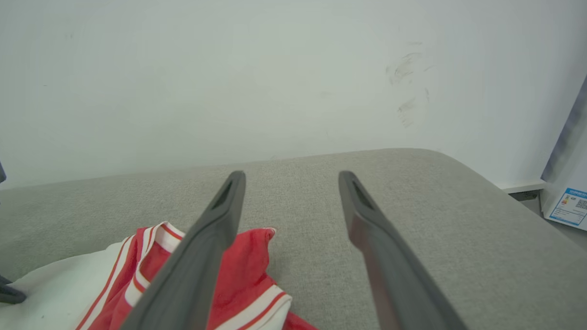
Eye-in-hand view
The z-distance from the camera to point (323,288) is 19.9 cm.
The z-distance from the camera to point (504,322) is 16.8 cm.
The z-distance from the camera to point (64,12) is 43.6 cm.
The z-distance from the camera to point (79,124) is 54.3 cm.
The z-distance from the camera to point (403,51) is 52.3 cm.
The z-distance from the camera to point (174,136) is 57.6 cm.
